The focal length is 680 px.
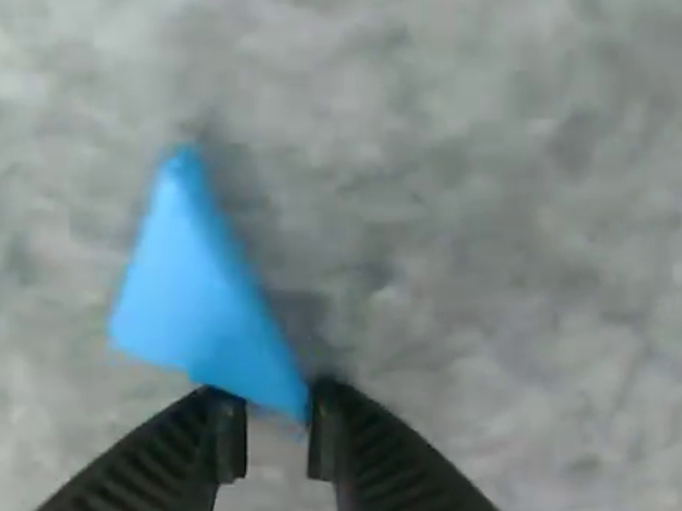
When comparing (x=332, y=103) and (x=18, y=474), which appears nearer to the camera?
(x=332, y=103)

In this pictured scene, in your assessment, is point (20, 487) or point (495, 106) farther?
point (20, 487)

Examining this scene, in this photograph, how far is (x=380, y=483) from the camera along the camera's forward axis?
99 mm

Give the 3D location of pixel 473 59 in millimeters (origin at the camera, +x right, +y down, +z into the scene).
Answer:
(17, -26, 93)

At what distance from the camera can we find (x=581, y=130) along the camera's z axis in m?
0.097

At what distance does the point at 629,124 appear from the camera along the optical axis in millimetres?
96

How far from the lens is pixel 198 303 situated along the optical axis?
112 mm

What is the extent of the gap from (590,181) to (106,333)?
85mm

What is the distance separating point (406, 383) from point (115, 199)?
0.194 ft

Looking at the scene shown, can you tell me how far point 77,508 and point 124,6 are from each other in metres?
0.068

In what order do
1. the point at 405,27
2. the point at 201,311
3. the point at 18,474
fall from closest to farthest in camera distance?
the point at 405,27 < the point at 201,311 < the point at 18,474

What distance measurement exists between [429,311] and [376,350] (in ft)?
0.040

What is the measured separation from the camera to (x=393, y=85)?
96mm

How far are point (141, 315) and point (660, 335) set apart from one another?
0.275ft

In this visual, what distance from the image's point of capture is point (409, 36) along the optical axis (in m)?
0.092

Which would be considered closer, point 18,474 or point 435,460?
point 435,460

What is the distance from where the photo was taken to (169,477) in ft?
0.315

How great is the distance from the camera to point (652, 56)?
9.2cm

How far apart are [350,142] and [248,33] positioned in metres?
0.021

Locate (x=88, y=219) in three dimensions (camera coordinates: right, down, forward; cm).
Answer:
(-4.2, -0.6, 11.1)

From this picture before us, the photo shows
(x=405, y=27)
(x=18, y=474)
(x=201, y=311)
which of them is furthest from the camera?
(x=18, y=474)

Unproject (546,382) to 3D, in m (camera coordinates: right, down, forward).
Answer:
(0.034, 0.021, 0.119)

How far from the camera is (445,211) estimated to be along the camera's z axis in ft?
0.343
